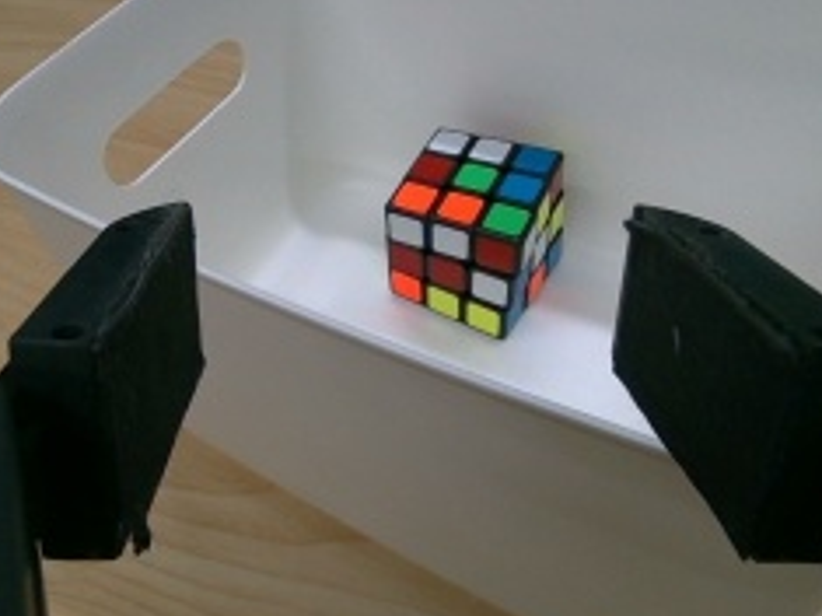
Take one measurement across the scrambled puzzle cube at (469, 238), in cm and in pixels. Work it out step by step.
Actual size ≈ 7.7 cm
Opposite edges: (438, 313), (510, 142)
Size in the image = √((510 - 438)² + (313 - 142)²) = 186 px
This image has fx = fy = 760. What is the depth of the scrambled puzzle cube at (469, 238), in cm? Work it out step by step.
Depth = focal length · actual size / size in the image = 760 · 7.7 / 186 = 31.5 cm
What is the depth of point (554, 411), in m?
0.13
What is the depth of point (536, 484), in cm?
15.8
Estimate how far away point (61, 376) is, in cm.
6.9
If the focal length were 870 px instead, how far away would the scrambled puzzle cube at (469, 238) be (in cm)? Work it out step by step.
Depth = focal length · actual size / size in the image = 870 · 7.7 / 186 = 36.0 cm
